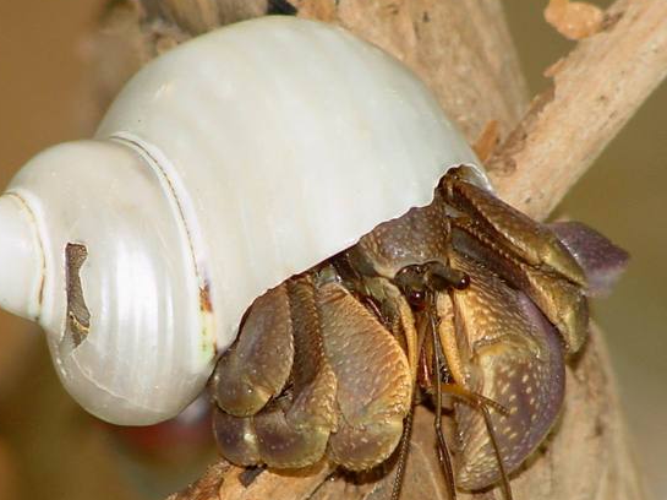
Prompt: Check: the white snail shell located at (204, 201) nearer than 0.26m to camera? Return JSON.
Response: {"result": true}

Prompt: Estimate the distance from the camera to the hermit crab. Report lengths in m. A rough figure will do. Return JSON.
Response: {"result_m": 0.13}

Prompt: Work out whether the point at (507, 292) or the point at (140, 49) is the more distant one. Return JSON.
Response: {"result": "point at (140, 49)"}

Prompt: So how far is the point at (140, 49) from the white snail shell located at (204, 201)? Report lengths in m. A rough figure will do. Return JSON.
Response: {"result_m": 0.05}

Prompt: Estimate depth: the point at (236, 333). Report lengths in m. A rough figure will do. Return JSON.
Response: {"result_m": 0.13}

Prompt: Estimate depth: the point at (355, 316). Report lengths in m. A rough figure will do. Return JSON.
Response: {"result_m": 0.13}

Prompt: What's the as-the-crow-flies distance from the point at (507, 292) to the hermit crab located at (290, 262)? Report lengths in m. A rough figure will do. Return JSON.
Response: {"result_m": 0.02}

